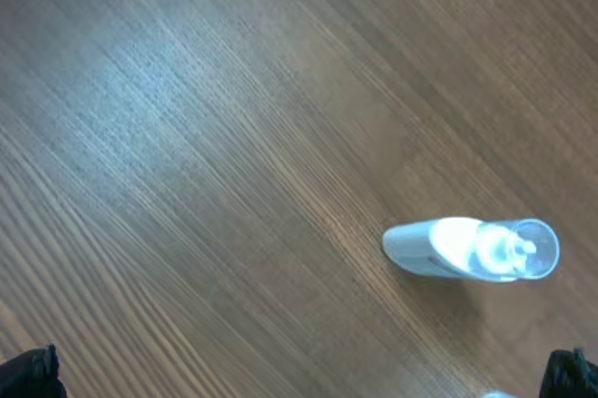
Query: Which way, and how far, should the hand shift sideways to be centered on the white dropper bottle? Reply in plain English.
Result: Laterally, the white dropper bottle lies away from the gripper tips by 0.083m to the right.
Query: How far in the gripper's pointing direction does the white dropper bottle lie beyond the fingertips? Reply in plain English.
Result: Projected onto the approach axis, the distance from the fingertips to the white dropper bottle comes to 0.171m.
